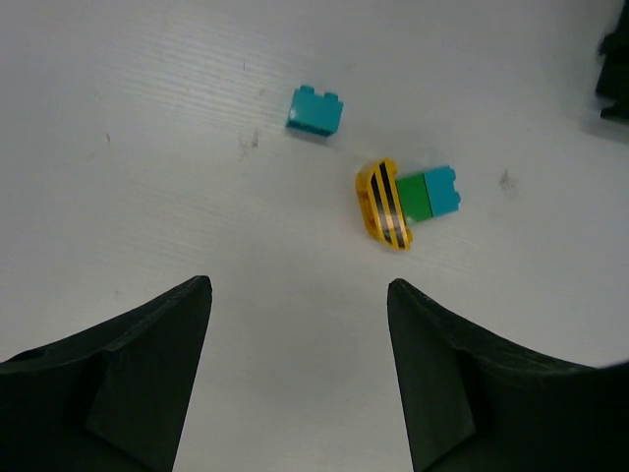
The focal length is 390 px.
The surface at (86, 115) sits 0.25 metres from the camera.
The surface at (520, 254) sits 0.30 metres from the camera.
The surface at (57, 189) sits 0.25 metres from the camera.
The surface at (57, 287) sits 0.26 metres from the camera.
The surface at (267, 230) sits 0.27 metres from the camera.
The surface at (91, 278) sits 0.26 metres from the camera.
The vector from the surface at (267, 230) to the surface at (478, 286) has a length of 0.17 metres.
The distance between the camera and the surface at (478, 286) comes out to 0.30 metres.
